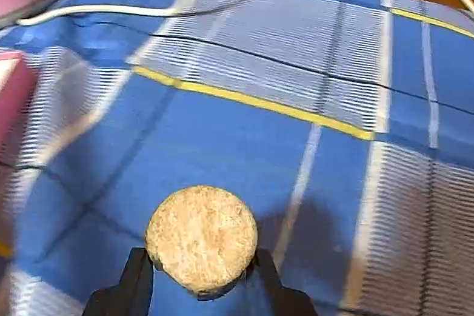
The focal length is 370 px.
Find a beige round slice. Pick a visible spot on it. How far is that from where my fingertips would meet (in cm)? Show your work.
Where the fingertips would meet: pixel (201, 261), depth ≈ 12.9 cm
Beige round slice: pixel (201, 235), depth ≈ 11.1 cm
Ahead = object depth - fingertip depth = 11.1 - 12.9 = -1.8 cm
Right of the fingertips ≈ 0.0 cm
Down from the fingertips ≈ -1.4 cm
Distance = √(ahead² + right² + down²) = √((-1.8)² + 0.0² + (-1.4)²) = 2.3 cm
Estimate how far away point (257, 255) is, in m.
0.11
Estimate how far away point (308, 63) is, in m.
0.25
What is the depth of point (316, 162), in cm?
20.1
